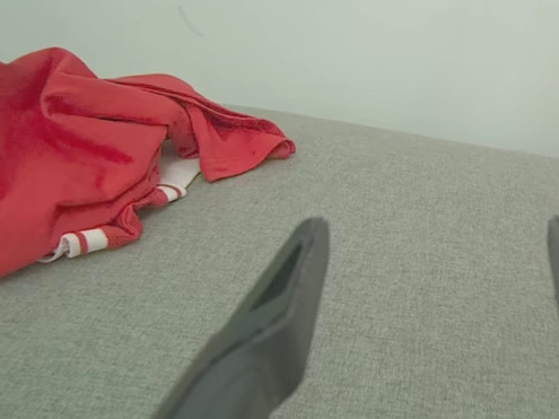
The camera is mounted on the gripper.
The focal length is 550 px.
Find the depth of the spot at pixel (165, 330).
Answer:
0.278 m
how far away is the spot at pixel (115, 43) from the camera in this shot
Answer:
0.735 m
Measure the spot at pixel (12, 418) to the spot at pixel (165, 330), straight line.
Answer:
0.066 m
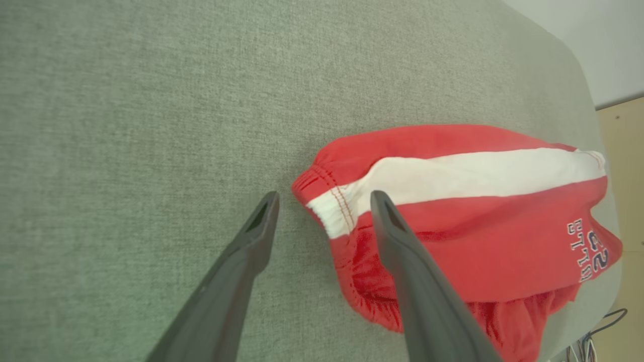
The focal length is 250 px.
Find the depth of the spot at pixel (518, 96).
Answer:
0.265 m
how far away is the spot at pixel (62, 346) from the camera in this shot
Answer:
0.087 m
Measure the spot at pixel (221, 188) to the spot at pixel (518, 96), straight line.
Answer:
0.321 m
